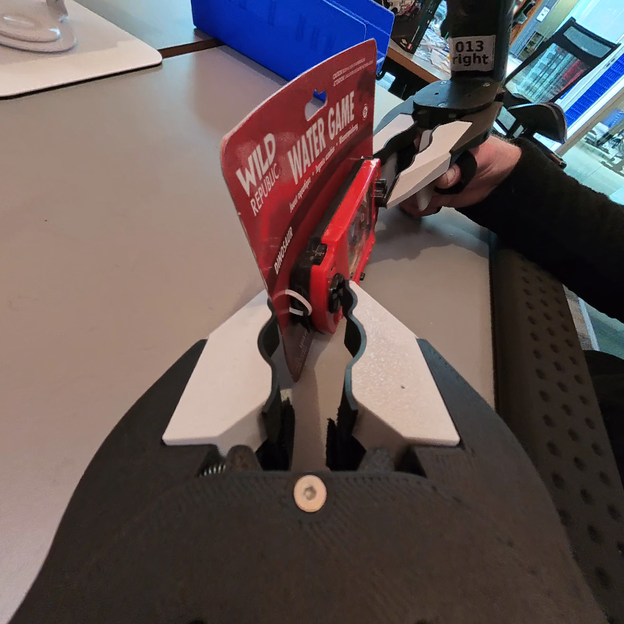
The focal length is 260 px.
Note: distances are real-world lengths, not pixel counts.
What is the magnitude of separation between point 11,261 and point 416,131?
334 millimetres

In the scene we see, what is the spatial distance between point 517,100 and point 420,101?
2.101 meters

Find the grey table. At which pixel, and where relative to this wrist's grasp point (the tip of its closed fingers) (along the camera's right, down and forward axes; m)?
[118, 219], offset (-0.149, -0.056, 0.050)

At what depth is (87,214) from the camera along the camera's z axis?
0.195 m

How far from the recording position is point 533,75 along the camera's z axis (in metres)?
1.750

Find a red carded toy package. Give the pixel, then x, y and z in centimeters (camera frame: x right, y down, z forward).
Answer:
[304, 162], at (-0.4, -7.3, 12.8)

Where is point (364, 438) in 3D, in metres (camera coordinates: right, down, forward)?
(0.014, 0.034, 0.071)

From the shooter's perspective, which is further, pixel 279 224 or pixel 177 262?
pixel 177 262

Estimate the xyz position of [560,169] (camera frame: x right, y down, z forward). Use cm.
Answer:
(28.6, -16.4, 30.2)

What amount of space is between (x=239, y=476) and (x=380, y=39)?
2.341ft

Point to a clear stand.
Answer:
(67, 60)

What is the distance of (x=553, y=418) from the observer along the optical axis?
21.1 centimetres

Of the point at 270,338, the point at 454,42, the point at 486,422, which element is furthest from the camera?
the point at 454,42

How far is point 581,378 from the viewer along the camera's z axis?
0.247 m

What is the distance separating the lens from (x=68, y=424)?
133 mm

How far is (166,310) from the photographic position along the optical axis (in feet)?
0.585

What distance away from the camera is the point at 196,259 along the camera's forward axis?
0.206m

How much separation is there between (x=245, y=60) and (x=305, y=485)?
1.910 feet

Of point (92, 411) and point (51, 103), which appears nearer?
point (92, 411)

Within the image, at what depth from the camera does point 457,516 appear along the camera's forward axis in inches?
1.82
